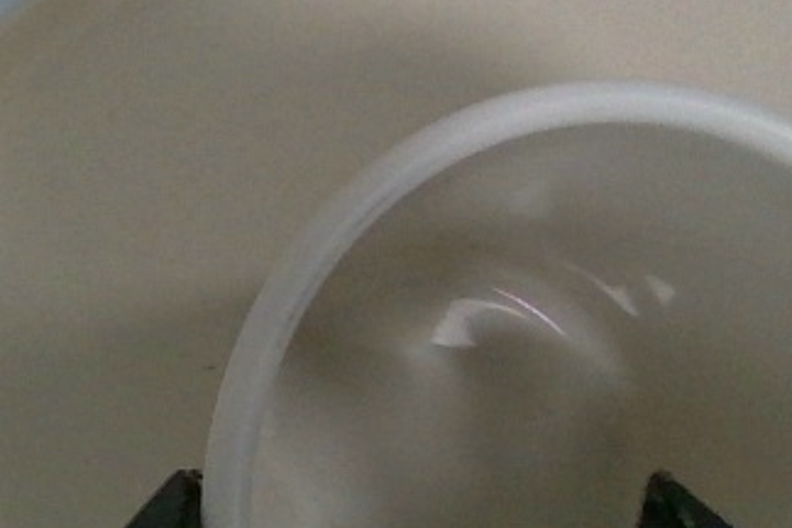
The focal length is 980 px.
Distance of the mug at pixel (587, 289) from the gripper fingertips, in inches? roughly 3.2 inches
